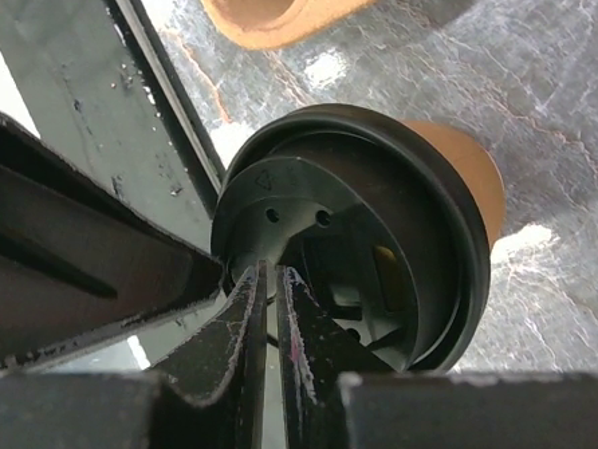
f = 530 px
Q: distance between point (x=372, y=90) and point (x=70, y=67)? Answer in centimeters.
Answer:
21.4
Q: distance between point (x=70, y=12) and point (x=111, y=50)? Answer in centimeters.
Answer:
4.3
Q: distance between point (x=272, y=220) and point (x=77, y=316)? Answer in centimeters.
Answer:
5.7
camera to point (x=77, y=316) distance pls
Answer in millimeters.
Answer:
127
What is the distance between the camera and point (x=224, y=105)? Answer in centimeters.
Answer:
27.9
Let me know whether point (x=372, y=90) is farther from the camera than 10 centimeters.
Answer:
yep
